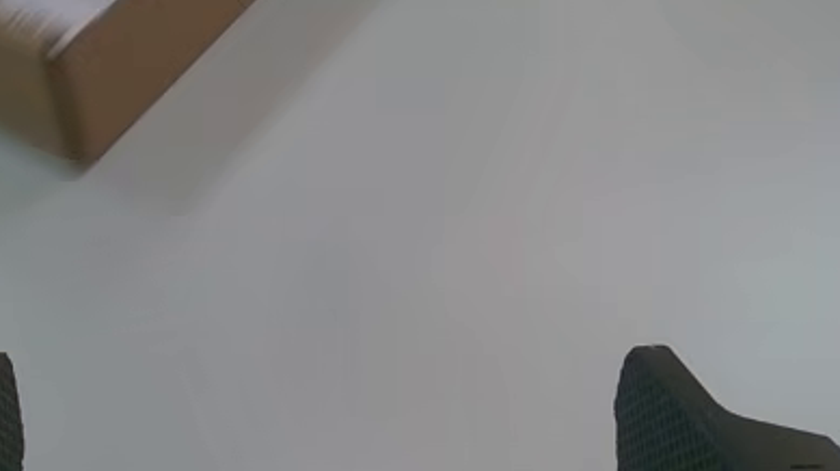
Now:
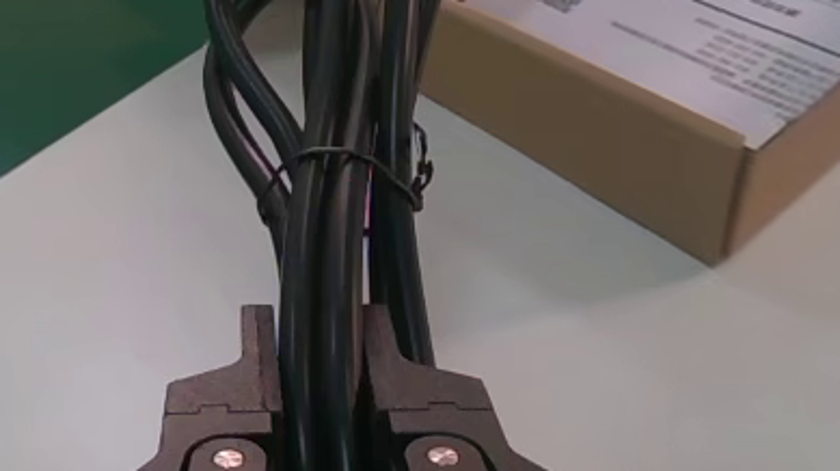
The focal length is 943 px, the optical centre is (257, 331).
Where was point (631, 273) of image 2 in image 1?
[2, 187]
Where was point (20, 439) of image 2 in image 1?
out of view
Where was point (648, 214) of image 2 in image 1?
[13, 126]
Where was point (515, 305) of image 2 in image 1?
out of view
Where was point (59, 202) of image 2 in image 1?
out of view
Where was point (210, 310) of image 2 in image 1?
out of view
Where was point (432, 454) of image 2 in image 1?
on the gripper
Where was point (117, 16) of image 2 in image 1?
out of view
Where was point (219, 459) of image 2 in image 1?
on the gripper
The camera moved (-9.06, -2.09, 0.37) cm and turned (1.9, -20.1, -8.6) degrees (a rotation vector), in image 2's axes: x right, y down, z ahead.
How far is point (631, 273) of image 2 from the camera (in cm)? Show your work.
Same point in image 1: (2, 187)
Lens distortion: small
Without the rotation = (2, 187) rotated by (-1.9, 20.1, 8.6) degrees = (359, 212)
Parallax in x = 359 - 631 = -272 px
Pixels from centre = 359 - 257 = 102 px
Depth = (focal length * move right - pixels from centre * move ahead) / parallax = (943 * (-9.06) - 102 * 0.37) / (-272) = (-8543.58 - 37.74) / (-272) = -8581.32 / (-272) = 31.5 cm
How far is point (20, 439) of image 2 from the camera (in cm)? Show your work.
Same point in image 1: out of view, so can't triangulate
Depth by eye ≈ 34.7 cm
